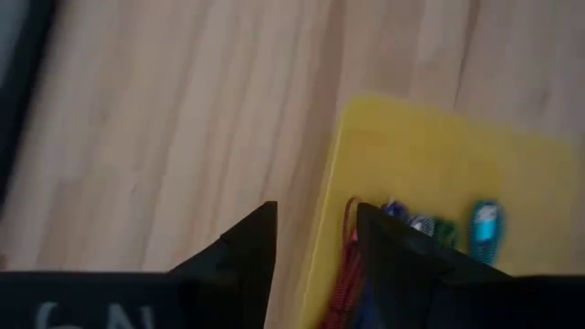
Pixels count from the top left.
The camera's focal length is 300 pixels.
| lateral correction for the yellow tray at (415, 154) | right |
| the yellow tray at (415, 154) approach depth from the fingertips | 157 millimeters |
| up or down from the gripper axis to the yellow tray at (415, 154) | down |
